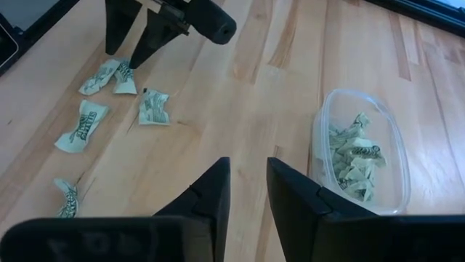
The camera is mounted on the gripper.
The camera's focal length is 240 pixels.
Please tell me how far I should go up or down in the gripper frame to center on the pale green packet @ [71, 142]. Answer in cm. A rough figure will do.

The up/down offset of the pale green packet @ [71, 142] from the tool axis, in the gripper's frame, is 4 centimeters down.

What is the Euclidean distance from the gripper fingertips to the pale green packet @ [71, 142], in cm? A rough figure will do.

Right now, the pale green packet @ [71, 142] is 21 centimeters from the gripper tips.

